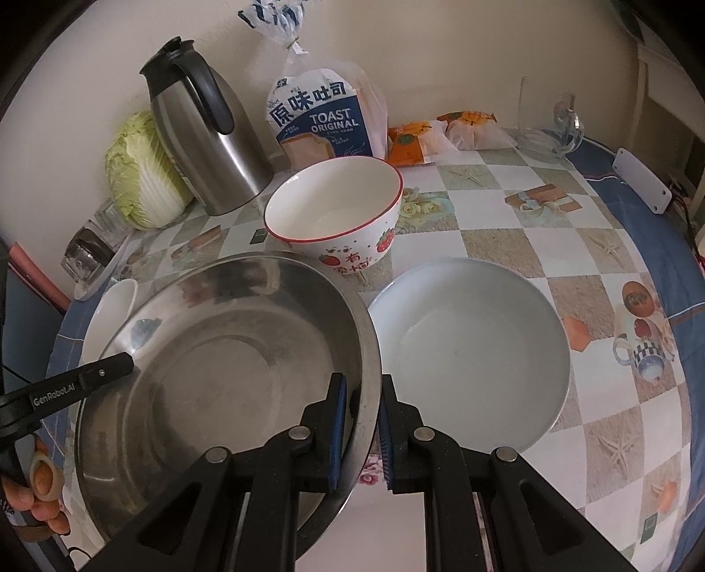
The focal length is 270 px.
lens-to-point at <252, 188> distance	0.34 meters.
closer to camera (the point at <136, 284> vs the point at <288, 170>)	The point at <136, 284>.
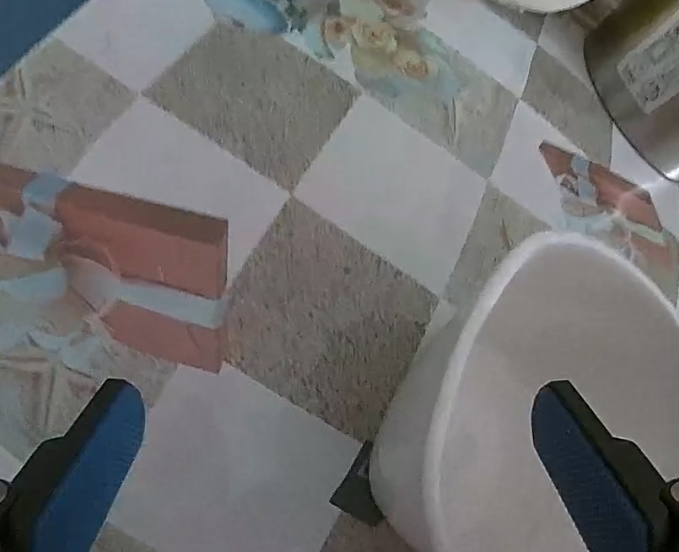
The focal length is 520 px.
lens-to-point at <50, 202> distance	0.15 meters.
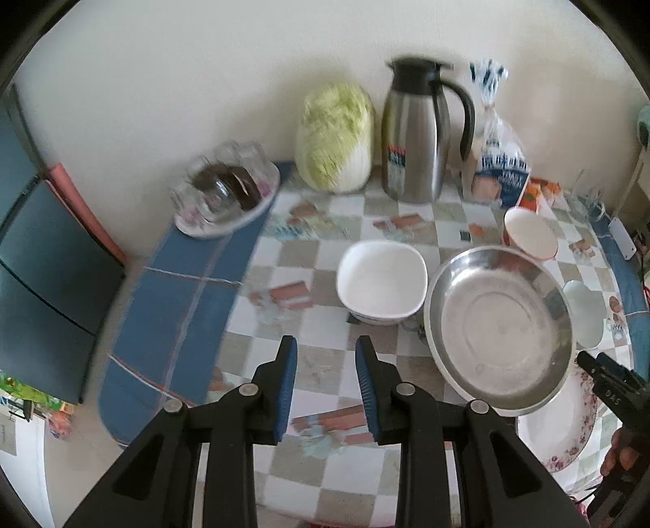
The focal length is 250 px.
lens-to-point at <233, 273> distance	0.42 meters.
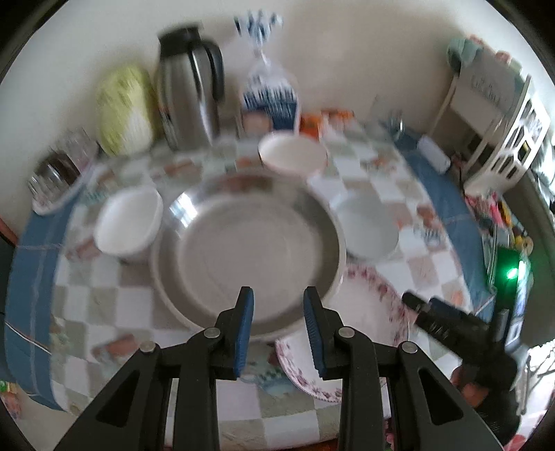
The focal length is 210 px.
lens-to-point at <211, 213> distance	0.30 meters.
